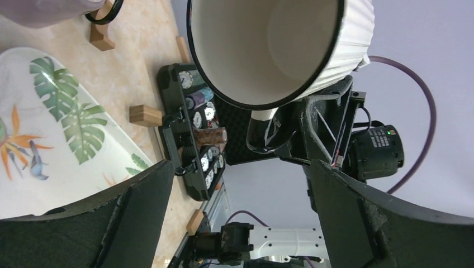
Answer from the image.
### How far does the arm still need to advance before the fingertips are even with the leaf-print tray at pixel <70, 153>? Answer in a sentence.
In the pointing direction, the distance still to close between the jaws and the leaf-print tray is 94 millimeters.

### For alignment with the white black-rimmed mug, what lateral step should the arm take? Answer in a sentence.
The arm's lateral step to align the jaws with the white black-rimmed mug is 26 millimeters right.

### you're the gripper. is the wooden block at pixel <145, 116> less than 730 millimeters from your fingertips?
yes

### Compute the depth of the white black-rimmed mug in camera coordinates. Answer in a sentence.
The image puts the white black-rimmed mug at a depth of 174 millimeters.

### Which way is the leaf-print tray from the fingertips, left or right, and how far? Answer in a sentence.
The side-to-side move that centers the gripper on the leaf-print tray is 215 millimeters left.

